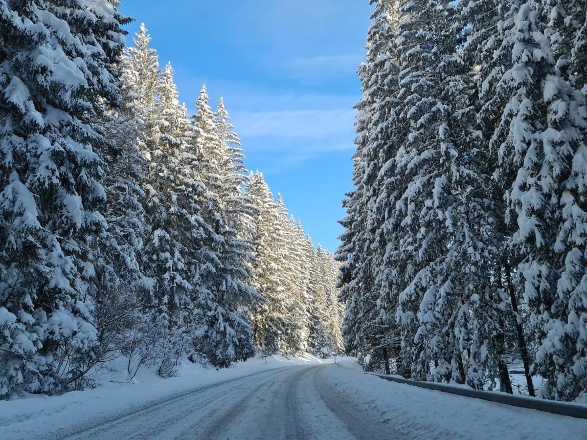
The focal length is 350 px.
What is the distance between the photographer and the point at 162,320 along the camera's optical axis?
1808cm

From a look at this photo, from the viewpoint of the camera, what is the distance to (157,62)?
24859 millimetres

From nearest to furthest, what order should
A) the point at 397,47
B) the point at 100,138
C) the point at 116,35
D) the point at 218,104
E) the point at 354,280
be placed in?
1. the point at 100,138
2. the point at 116,35
3. the point at 397,47
4. the point at 354,280
5. the point at 218,104

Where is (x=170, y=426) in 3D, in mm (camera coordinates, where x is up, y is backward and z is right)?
(-4011, -6836, -2384)

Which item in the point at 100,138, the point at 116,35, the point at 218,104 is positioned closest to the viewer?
the point at 100,138

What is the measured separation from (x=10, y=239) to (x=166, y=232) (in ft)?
42.5

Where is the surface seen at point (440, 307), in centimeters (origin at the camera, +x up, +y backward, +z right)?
(-318, -1273, 533)

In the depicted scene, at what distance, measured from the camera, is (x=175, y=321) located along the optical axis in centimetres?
1992

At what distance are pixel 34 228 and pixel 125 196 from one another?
9.31 m

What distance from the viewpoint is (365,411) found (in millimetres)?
8414

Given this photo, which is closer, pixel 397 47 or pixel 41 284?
pixel 41 284

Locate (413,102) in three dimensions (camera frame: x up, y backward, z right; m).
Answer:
(5.00, -14.92, 5.08)

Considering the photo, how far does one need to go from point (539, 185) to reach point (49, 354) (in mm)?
14434

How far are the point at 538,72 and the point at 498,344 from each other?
28.8ft

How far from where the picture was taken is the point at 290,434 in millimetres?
6254

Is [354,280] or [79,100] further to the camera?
[354,280]

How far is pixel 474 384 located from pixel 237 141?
2615 centimetres

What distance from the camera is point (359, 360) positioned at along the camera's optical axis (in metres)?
22.6

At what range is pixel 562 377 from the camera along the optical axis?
8750 mm

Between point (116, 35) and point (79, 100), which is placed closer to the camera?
point (79, 100)

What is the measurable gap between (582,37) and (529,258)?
5.90 m

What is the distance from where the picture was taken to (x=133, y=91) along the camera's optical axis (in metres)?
19.5

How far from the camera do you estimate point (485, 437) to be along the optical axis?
16.3 feet
